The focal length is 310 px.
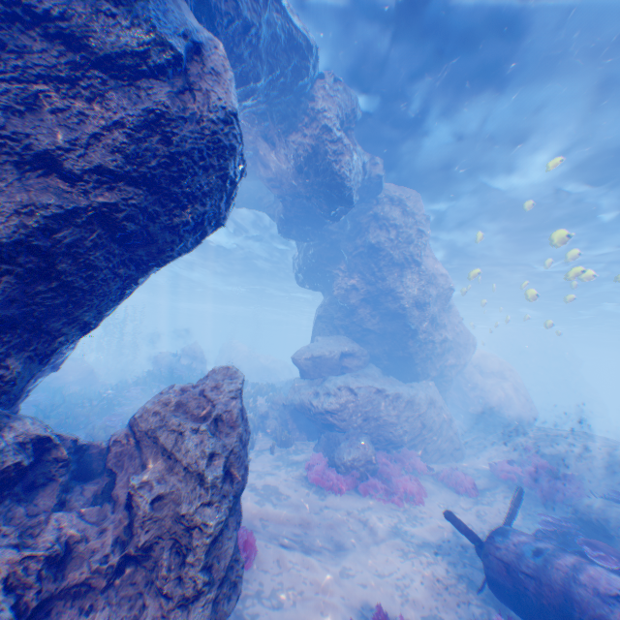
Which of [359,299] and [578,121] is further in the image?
[359,299]

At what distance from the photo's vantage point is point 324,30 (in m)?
8.45

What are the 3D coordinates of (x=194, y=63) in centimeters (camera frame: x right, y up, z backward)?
(-164, 350, -439)

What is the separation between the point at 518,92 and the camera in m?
9.55

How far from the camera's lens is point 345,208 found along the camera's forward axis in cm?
1123

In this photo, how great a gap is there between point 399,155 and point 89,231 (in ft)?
40.4

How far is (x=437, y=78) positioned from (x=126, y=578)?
44.2 ft

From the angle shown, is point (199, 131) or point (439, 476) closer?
point (199, 131)

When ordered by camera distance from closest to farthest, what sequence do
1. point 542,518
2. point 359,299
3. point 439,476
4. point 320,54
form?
point 320,54
point 542,518
point 439,476
point 359,299

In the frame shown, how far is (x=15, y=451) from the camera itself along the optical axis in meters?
3.82

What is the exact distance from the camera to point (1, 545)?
3.49m

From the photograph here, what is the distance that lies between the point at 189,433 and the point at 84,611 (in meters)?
2.24

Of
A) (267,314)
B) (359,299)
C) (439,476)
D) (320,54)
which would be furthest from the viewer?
(267,314)

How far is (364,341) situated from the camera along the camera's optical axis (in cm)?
1670

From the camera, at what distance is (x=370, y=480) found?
1082 centimetres

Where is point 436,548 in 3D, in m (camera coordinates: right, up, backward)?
(3.40, -6.42, -8.33)

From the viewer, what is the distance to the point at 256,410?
16609 mm

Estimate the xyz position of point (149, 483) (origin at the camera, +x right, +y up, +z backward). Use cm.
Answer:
(-226, -245, -437)

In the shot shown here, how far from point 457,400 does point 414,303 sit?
11327mm

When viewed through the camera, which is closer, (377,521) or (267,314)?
(377,521)

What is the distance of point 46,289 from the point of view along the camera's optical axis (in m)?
3.91

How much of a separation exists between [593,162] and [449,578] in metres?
15.0

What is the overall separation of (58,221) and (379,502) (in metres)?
11.2
